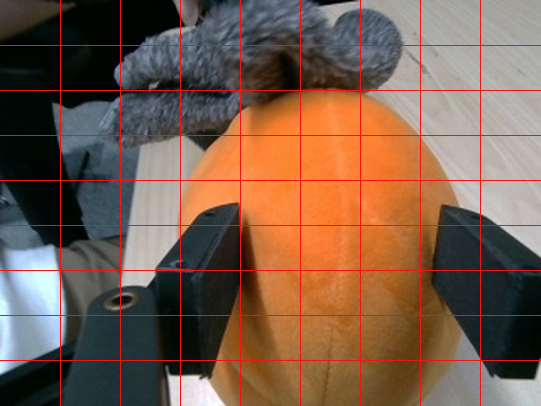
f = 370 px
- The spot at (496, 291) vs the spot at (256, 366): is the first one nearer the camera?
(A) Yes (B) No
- A
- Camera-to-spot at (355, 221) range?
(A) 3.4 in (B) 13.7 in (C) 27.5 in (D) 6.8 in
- A
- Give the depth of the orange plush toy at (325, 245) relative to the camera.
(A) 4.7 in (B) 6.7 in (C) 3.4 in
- C
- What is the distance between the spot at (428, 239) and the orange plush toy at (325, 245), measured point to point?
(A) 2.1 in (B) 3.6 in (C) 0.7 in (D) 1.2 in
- D
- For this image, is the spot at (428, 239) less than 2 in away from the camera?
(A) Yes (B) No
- B
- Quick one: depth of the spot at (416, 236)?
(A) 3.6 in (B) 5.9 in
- A
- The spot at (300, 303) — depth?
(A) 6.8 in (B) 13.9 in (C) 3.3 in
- C
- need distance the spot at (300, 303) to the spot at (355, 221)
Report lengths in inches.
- 0.9 in
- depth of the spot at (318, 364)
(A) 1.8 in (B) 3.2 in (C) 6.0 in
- B
